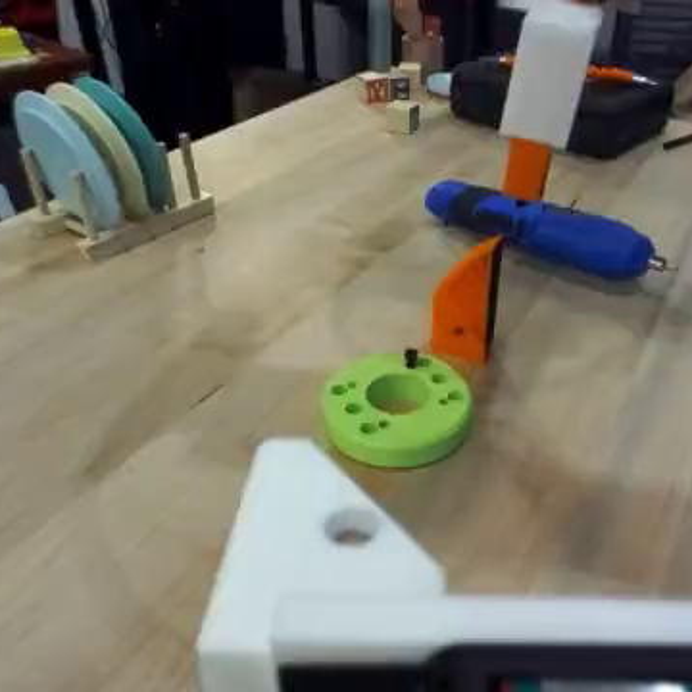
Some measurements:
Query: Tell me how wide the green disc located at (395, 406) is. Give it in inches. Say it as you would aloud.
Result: Three inches
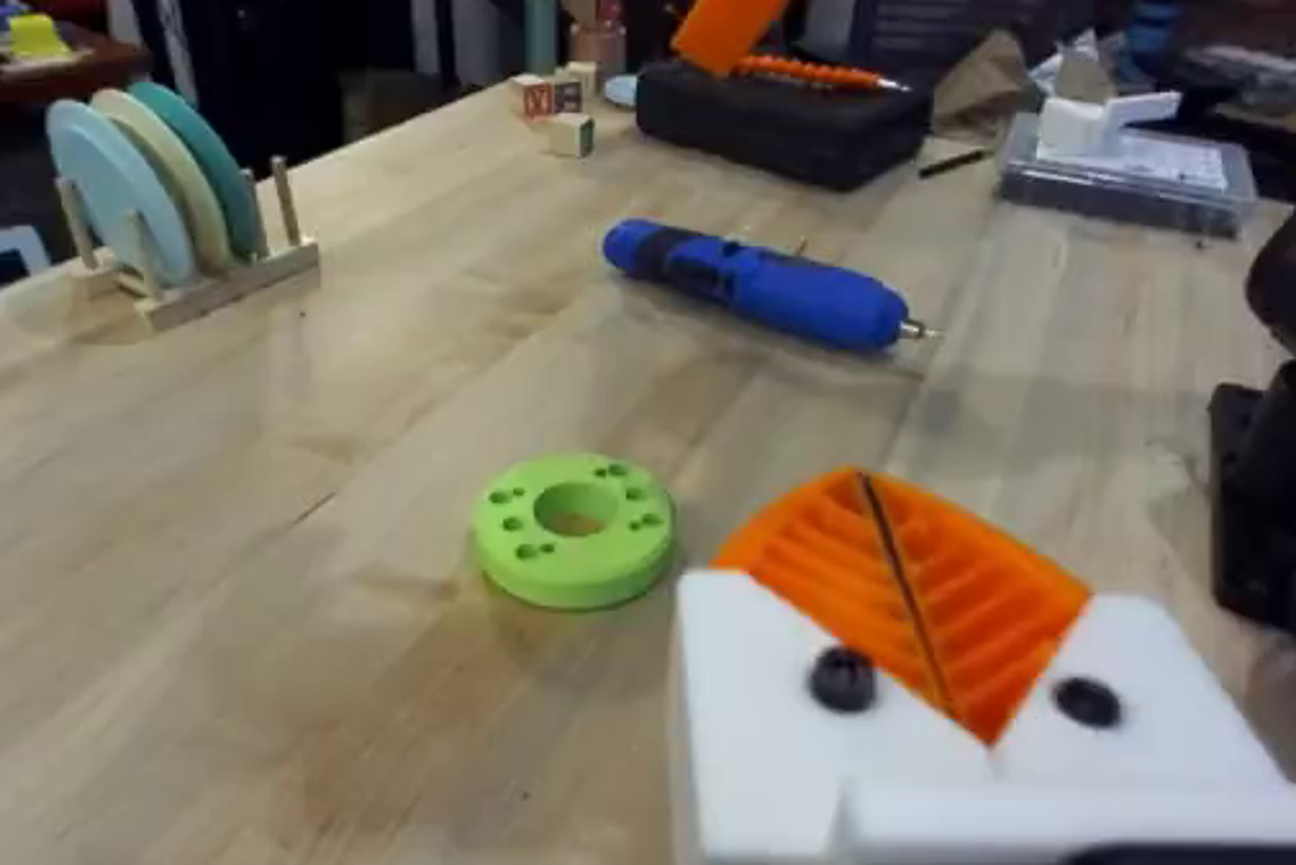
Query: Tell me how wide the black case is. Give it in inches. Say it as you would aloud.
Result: Three inches
